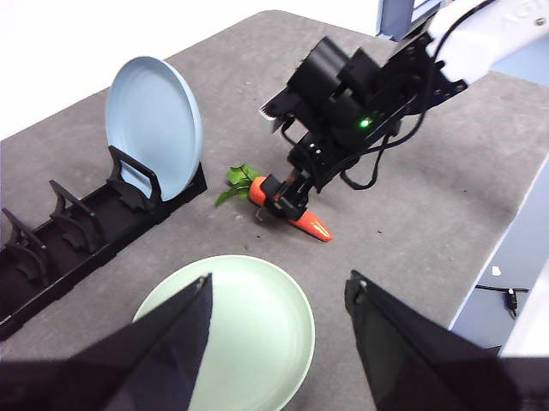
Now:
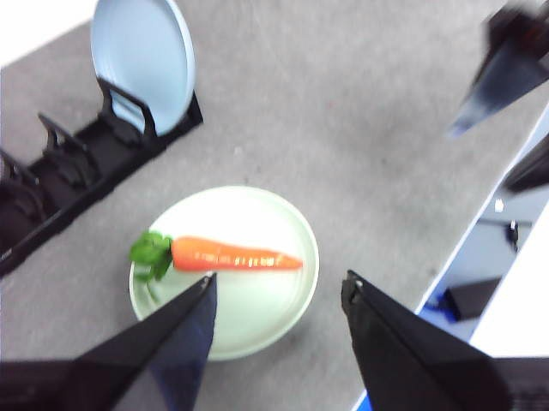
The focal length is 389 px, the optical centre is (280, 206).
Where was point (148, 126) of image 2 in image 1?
[154, 192]
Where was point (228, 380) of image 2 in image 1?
out of view
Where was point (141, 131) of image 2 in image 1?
[148, 197]
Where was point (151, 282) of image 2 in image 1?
hidden
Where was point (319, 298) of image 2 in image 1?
[316, 372]
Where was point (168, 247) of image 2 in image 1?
hidden
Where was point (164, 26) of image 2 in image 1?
[174, 104]
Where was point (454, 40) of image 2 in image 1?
[444, 117]
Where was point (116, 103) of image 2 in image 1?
[124, 170]
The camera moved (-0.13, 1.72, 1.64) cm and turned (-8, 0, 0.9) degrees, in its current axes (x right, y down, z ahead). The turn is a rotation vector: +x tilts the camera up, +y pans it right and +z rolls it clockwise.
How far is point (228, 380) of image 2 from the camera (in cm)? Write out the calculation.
Match in image 1: out of view, so can't triangulate
Depth by eye ~ 37.4 cm
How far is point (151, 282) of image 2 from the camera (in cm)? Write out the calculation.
Match in image 1: hidden, so can't triangulate
Depth by eye ~ 43.0 cm
